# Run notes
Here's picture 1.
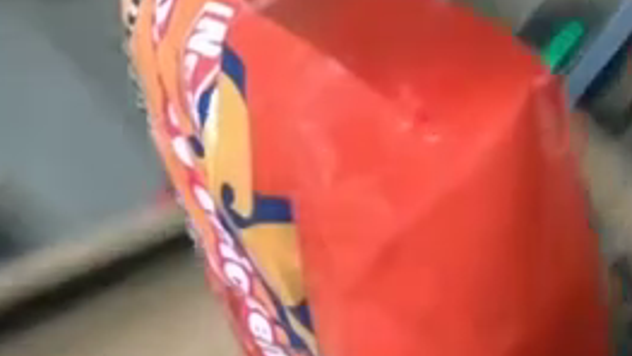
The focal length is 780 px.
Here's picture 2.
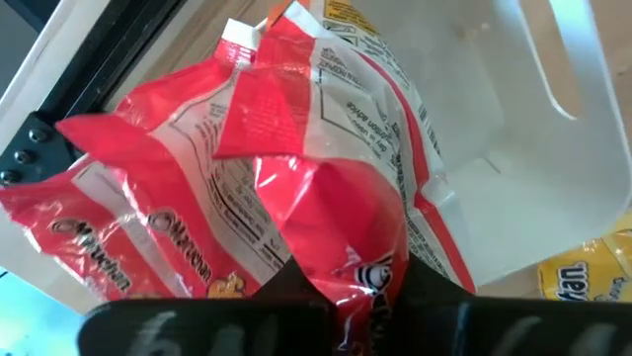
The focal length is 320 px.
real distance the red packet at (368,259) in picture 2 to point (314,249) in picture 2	1 centimeter
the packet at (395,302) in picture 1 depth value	5 centimeters
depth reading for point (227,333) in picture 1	51 centimeters
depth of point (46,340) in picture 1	45 centimeters
